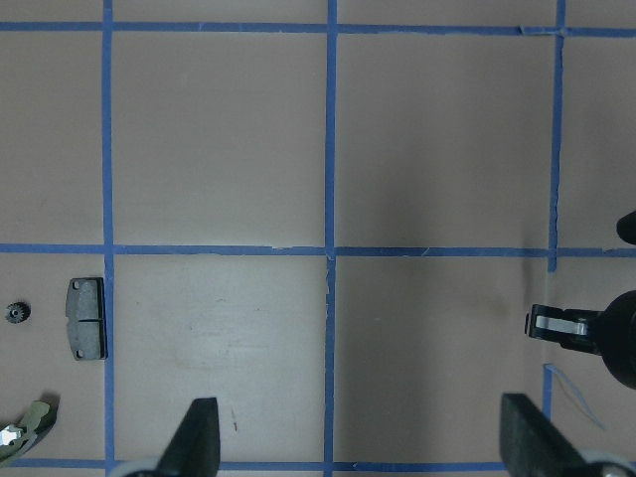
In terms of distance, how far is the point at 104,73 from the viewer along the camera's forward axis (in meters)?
0.49

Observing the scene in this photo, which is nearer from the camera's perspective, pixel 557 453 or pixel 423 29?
pixel 557 453

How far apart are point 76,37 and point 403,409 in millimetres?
536

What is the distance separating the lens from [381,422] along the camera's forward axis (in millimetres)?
509

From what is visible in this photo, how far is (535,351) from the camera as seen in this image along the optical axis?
50.6 cm

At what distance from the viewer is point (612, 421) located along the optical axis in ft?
1.68

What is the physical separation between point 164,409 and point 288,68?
39.5 centimetres

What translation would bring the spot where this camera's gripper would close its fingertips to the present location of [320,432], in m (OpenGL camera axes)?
(-0.013, -0.155, -0.348)

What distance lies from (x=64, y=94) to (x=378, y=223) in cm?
36.3

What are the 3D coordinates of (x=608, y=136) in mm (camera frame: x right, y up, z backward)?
(311, 112, -497)

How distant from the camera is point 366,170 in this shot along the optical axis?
497mm

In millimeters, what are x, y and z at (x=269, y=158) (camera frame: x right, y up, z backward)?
(-55, 88, -496)

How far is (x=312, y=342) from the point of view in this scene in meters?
0.51

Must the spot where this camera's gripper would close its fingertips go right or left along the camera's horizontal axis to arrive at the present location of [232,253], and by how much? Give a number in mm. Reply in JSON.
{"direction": "left", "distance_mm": 109}

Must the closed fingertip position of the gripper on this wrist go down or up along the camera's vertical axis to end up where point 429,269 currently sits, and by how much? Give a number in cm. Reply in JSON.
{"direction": "up", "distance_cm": 2.5}

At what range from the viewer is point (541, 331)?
15.16 inches

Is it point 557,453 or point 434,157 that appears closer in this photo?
point 557,453

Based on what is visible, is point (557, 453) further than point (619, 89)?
No

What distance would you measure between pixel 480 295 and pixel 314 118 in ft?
0.86

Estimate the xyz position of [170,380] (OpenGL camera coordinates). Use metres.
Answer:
(-0.165, -0.153, -0.505)

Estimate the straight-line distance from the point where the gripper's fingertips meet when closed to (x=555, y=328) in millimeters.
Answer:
277

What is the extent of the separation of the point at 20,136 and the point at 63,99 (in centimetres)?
6.1

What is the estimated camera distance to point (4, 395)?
50.4cm

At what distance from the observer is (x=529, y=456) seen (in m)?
0.12

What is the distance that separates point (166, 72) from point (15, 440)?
1.379 ft
